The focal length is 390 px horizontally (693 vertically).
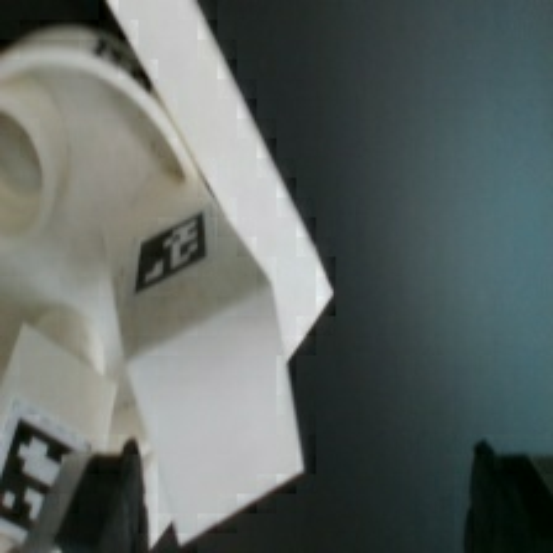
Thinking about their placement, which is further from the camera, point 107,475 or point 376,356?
point 376,356

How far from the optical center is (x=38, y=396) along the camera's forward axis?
0.448 ft

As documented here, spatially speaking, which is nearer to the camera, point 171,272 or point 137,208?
point 171,272

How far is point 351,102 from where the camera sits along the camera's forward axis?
0.590ft

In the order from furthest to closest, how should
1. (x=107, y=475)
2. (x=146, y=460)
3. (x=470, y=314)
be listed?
(x=470, y=314), (x=146, y=460), (x=107, y=475)

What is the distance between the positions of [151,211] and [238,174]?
0.033 m

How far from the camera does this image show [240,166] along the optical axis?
0.145m

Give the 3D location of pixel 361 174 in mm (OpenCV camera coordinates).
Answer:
(39, -27, 189)

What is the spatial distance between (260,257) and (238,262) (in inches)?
2.07

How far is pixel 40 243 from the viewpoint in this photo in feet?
0.525

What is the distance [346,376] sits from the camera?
0.216 m

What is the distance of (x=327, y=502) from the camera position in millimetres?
235

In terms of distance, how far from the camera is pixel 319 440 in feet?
0.732

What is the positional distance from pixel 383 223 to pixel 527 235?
86mm

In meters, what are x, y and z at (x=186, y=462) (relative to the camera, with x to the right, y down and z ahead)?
(-0.024, 0.027, 0.100)

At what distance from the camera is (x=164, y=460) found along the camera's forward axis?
0.323ft

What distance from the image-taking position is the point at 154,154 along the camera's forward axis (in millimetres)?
160

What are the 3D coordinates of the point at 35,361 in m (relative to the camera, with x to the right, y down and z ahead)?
(-0.088, 0.018, 0.140)

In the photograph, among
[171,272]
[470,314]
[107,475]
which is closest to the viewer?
[107,475]

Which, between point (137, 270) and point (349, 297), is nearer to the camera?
point (137, 270)

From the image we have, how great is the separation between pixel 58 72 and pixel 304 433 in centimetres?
15.3

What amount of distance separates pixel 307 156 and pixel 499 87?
0.322ft

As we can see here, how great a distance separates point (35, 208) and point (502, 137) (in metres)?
0.215
